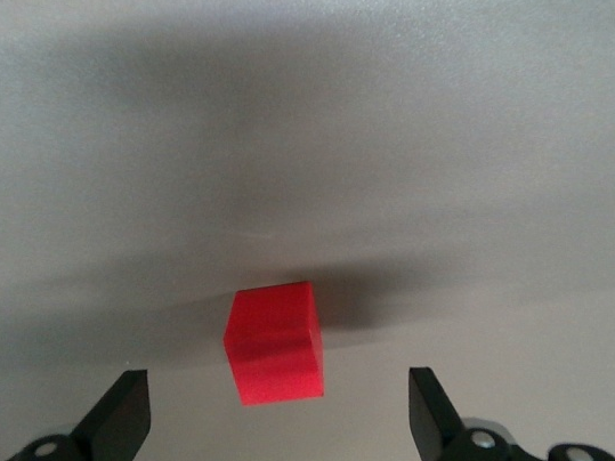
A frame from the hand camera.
Am I right that the point at (227, 10) is closer to the camera than the point at (264, 304), or not?
yep
distance the point at (382, 163) and the point at (168, 145)
No need to be exact.
86 mm
Range to the point at (168, 145)? No need to be exact.
175 mm
